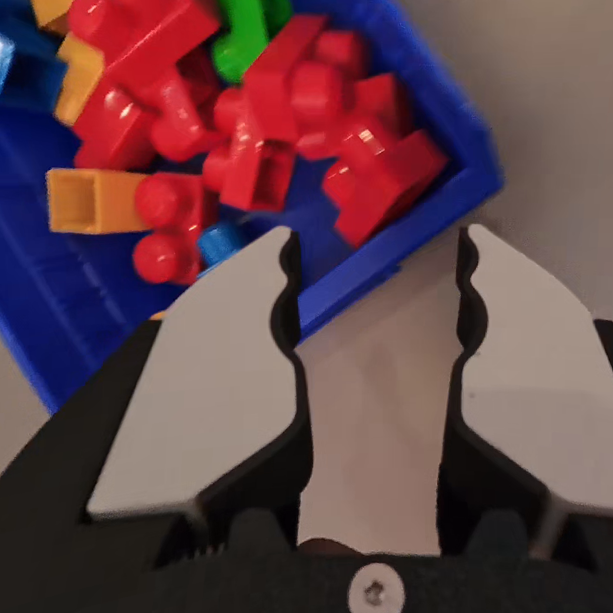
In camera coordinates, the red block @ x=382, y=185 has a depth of 187 mm.
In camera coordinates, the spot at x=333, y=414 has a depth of 290 mm.
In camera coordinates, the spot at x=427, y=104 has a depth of 186 mm.
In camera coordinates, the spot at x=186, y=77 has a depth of 259 mm.
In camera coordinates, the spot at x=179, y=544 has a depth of 67 mm.
